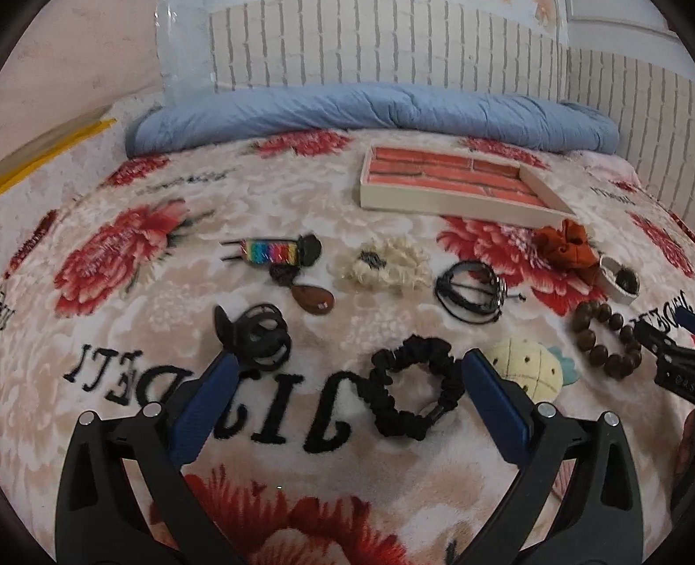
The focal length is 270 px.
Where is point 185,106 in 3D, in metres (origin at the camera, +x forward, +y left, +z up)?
(0.683, 0.573, 0.616)

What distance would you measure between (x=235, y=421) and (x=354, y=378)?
81mm

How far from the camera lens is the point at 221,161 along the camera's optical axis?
0.546 meters

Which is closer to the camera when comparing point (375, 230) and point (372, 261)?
point (372, 261)

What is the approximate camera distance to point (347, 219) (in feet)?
1.007

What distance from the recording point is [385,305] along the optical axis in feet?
0.710

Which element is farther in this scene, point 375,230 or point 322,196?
point 322,196

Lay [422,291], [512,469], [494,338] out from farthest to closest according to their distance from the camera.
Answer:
[422,291]
[494,338]
[512,469]

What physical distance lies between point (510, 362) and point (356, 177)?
1.181 feet

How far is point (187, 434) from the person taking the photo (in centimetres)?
6.3

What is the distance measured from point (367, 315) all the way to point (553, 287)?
20.3 centimetres

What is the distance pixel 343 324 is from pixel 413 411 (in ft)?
0.272

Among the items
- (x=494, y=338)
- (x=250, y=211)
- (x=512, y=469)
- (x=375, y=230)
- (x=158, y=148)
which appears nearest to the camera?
(x=512, y=469)

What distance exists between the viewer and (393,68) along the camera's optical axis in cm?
90.9

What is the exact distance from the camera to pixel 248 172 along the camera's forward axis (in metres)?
0.458

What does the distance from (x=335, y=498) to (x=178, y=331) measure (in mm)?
172

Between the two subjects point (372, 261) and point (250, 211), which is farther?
point (250, 211)

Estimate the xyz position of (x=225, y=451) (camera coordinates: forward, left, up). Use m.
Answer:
(0.123, 0.070, -0.098)

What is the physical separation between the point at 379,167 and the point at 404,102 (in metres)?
0.430

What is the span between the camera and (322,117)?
2.263 feet

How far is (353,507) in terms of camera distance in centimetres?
10.5

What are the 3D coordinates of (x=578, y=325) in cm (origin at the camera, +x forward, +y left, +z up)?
(17.7, -20.7, -4.0)

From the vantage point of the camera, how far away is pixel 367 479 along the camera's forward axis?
11.9 cm
